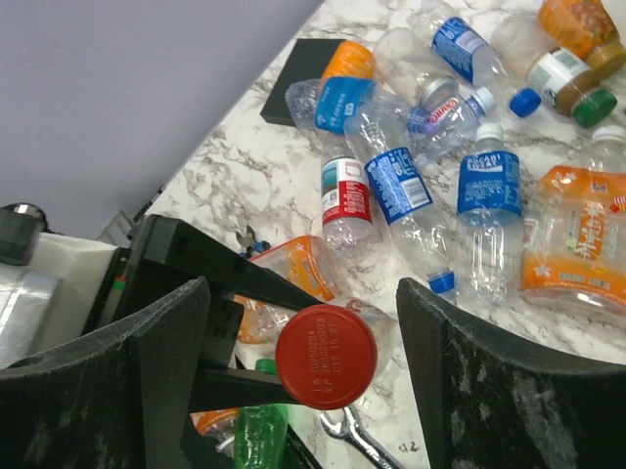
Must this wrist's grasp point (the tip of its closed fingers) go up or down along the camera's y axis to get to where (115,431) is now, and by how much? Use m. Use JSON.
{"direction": "down", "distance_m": 0.022}

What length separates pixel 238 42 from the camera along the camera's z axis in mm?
700

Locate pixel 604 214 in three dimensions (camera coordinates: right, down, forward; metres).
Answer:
(0.285, -0.023, 0.373)

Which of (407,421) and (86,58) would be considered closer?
(407,421)

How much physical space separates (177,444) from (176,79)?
2.212 feet

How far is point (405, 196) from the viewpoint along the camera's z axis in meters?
0.43

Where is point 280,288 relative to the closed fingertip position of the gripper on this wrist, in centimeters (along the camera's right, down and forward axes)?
(-1.3, 0.7, 4.9)

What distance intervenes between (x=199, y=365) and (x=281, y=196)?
0.41m

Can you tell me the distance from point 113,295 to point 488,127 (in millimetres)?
431

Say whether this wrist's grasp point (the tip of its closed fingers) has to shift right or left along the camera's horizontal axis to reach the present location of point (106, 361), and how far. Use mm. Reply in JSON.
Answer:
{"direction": "left", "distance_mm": 37}

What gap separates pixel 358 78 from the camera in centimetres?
52.6

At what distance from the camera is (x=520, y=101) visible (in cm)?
43.9

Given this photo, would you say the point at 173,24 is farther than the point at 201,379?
Yes

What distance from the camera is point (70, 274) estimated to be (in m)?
0.14

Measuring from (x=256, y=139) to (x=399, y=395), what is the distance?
460 millimetres

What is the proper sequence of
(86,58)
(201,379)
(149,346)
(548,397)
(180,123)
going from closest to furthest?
(548,397) < (149,346) < (201,379) < (86,58) < (180,123)

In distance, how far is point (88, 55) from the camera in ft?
1.84

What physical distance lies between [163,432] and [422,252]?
1.267 ft

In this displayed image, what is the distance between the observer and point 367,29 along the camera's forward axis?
642mm

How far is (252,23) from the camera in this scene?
699 millimetres

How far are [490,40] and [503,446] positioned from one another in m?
0.55

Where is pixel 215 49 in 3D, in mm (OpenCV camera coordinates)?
(-179, -336, 679)

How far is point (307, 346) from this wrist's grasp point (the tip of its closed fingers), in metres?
0.02

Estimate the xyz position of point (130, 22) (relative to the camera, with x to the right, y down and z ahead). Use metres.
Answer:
(-0.280, -0.324, 0.572)

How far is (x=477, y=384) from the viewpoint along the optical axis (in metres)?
0.07

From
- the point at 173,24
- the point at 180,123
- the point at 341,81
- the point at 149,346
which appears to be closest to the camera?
the point at 149,346
